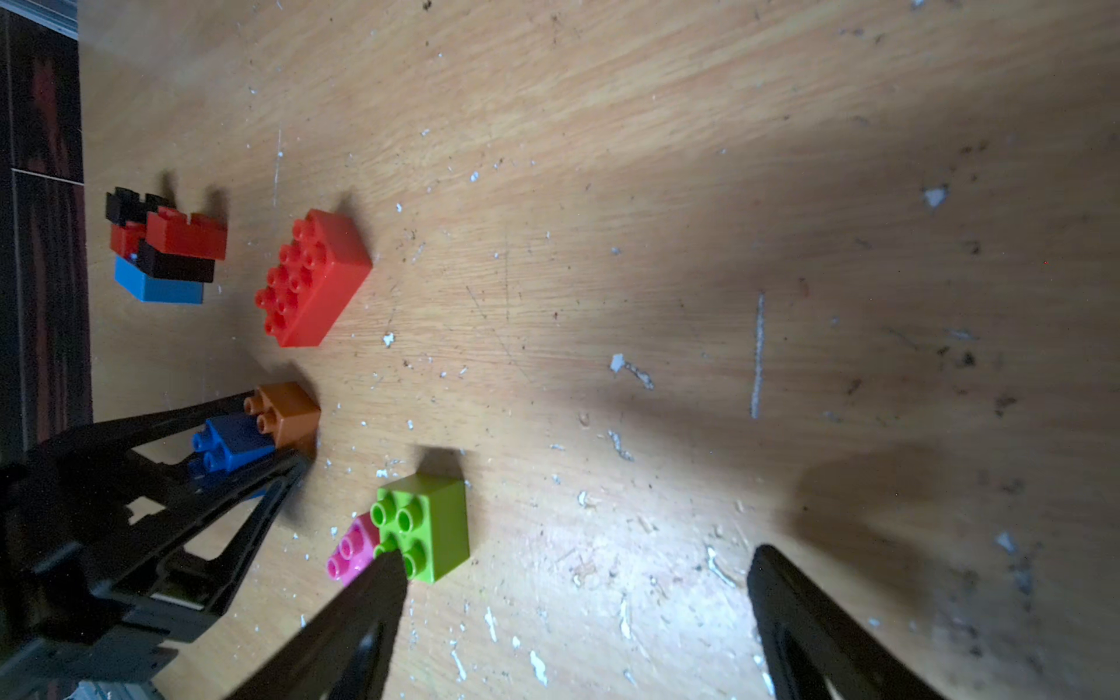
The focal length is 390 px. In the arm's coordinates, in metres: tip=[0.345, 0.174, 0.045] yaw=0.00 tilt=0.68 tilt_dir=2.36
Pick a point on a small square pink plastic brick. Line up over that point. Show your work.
Small square pink plastic brick: pixel (352, 557)
Where the gripper would land: (625, 512)
Offset right in the picture ≈ -0.114 m
Offset up in the picture ≈ -0.034 m
Picture right, in the arm's axes = (cos(yaw), sin(yaw)) = (cos(0.00), sin(0.00)) = (1.000, 0.000)
Picture up, in the arm's axes = (-sin(yaw), cos(yaw)) = (0.000, 1.000)
Move = offset right × picture right + offset up × picture up = -0.114 × (1.000, 0.000) + (-0.034) × (0.000, 1.000) = (-0.114, -0.034) m
New position = tip + move = (0.345, 0.174) + (-0.114, -0.034) = (0.231, 0.140) m
Distance to move = √((-0.114)² + (-0.034)²) = 0.119 m
Lined up before the move (within 0.02 m)? 0.119 ≥ 0.02, so no
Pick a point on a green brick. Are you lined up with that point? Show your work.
Green brick: pixel (417, 514)
Where the gripper would land: (625, 512)
Offset right in the picture ≈ -0.076 m
Offset up in the picture ≈ -0.009 m
Picture right, in the arm's axes = (cos(yaw), sin(yaw)) = (cos(0.00), sin(0.00)) = (1.000, 0.000)
Picture up, in the arm's axes = (-sin(yaw), cos(yaw)) = (0.000, 1.000)
Move = offset right × picture right + offset up × picture up = -0.076 × (1.000, 0.000) + (-0.009) × (0.000, 1.000) = (-0.076, -0.009) m
New position = tip + move = (0.345, 0.174) + (-0.076, -0.009) = (0.269, 0.165) m
Distance to move = √((-0.076)² + (-0.009)²) = 0.077 m
Lined up (within 0.02 m)? 0.077 ≥ 0.02, so no
